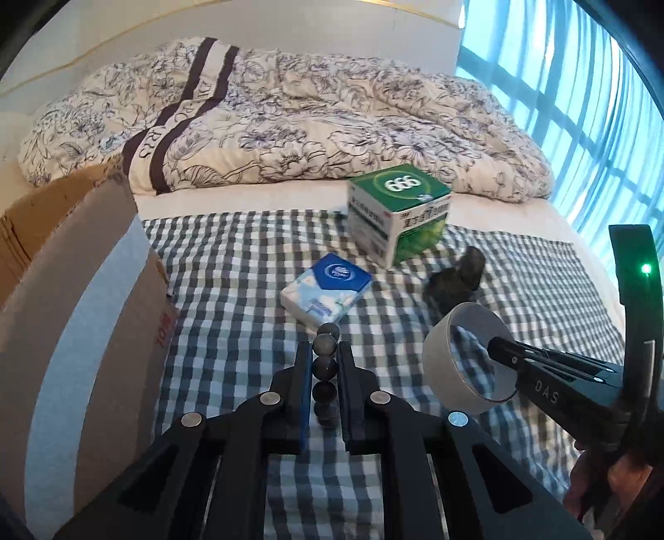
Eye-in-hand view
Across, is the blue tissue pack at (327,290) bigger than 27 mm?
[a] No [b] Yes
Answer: [b]
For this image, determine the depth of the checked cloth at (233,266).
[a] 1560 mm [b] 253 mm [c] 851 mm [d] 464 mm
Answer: [b]
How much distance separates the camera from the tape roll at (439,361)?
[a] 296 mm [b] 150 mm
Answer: [b]
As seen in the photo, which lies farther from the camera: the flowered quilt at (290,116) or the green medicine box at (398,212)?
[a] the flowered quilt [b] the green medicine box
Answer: [a]
